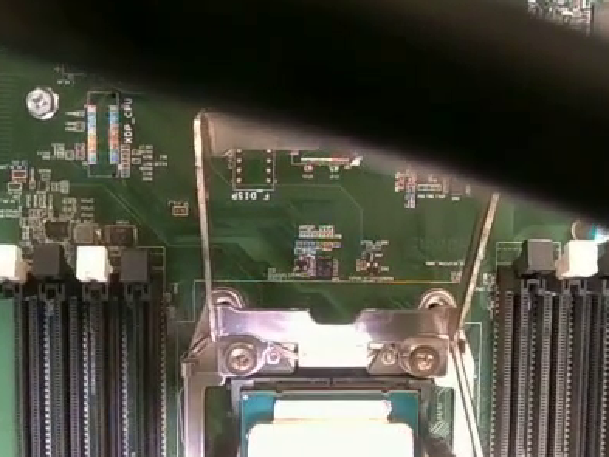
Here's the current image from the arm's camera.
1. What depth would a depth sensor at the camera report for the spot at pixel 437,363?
It's roughly 154 mm from the lens.
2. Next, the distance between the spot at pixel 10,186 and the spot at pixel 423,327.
The distance is about 112 mm.
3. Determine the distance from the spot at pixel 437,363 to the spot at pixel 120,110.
I get 103 mm.
